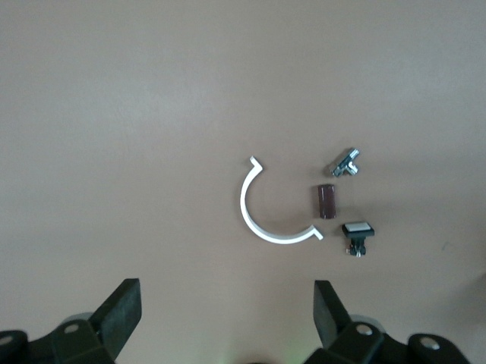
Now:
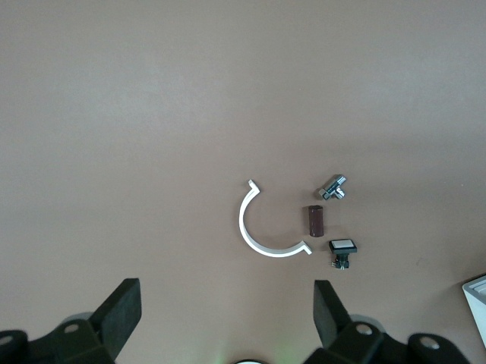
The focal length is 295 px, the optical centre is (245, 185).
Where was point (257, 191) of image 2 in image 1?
[260, 169]
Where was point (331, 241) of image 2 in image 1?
[344, 224]
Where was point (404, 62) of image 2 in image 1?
[420, 18]
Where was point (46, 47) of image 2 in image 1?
[24, 15]
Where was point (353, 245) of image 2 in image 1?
[370, 227]
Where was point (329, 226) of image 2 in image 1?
[341, 207]
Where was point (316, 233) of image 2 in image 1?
[327, 216]
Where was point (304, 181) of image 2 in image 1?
[311, 157]
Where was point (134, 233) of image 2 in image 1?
[124, 221]
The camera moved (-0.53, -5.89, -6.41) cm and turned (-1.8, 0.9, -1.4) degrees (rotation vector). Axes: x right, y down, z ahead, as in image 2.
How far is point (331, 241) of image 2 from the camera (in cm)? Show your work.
Match in image 1: (344, 224)
Lens distortion: small
Without the rotation = (344, 224) rotated by (1.8, -0.9, 1.4) degrees = (338, 217)
Disparity in y = 217 − 241 = -24 px
Pixels from centre = 217 − 185 = 32 px
Depth = (focal length × move down − pixels from centre × move ahead) / disparity = (295 × (-5.89) − 32 × (-6.41)) / (-24) = (-1737.55 − (-205.12)) / (-24) = -1532.43 / (-24) = 63.9 cm
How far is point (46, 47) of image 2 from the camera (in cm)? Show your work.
Match in image 1: (24, 15)
Lens distortion: small
Without the rotation = (24, 15) rotated by (1.8, -0.9, 1.4) degrees = (17, -5)
Disparity in y = -5 − 47 = -52 px
Pixels from centre = -5 − 185 = -190 px
Depth = (focal length × move down − pixels from centre × move ahead) / disparity = (295 × (-5.89) − (-190) × (-6.41)) / (-52) = (-1737.55 − 1217.9) / (-52) = -2955.45 / (-52) = 56.8 cm
